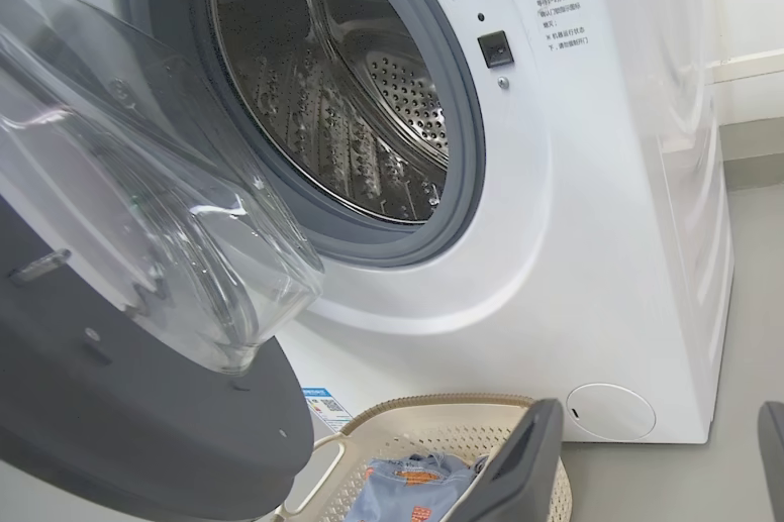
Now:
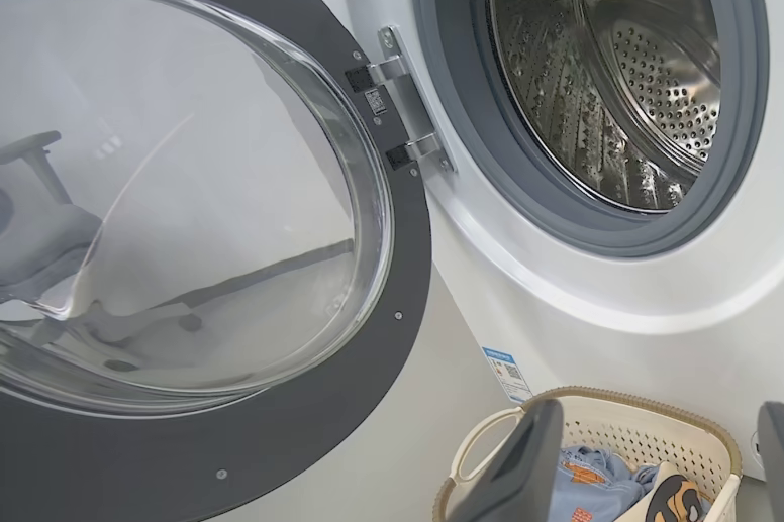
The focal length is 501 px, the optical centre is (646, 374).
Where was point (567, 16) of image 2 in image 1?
[316, 52]
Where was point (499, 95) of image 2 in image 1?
[249, 133]
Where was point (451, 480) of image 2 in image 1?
[278, 516]
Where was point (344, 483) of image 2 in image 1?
out of view
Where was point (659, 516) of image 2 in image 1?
hidden
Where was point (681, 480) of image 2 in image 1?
hidden
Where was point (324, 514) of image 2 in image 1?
out of view
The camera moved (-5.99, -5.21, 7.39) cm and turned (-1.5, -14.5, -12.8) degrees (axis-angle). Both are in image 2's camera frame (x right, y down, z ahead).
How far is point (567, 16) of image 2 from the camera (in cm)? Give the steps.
Match in image 1: (316, 52)
Lens distortion: too large to triangulate
Depth ≈ 68.3 cm
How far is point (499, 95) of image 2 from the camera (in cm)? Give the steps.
Match in image 1: (249, 133)
Lens distortion: too large to triangulate
Depth ≈ 51.6 cm
